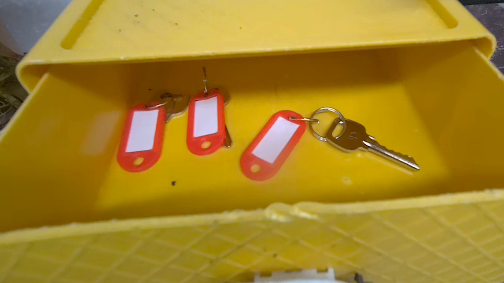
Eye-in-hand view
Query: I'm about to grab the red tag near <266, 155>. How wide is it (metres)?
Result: It measures about 0.022m.
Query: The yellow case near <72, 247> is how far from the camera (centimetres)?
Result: Roughly 7.2cm.
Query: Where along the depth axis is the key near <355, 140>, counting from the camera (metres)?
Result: 0.170m from the camera.
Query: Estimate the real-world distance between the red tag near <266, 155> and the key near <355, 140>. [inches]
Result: They're about 2.0in apart.
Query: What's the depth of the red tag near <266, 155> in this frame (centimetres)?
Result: Approximately 16.5cm.
